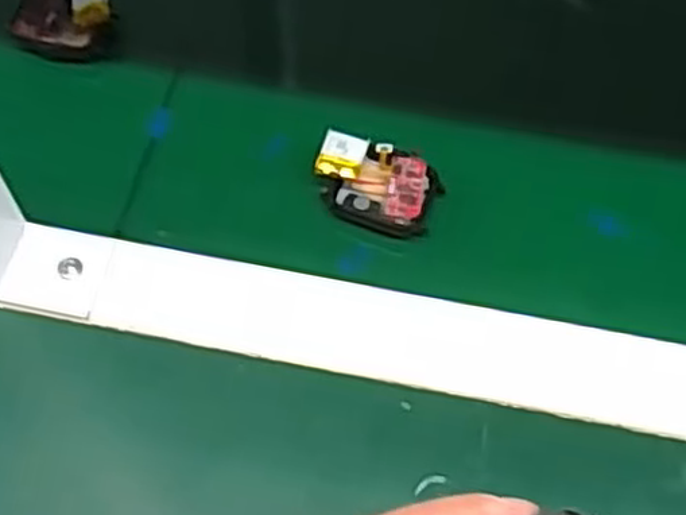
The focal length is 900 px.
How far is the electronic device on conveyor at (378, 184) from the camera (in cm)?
39.6
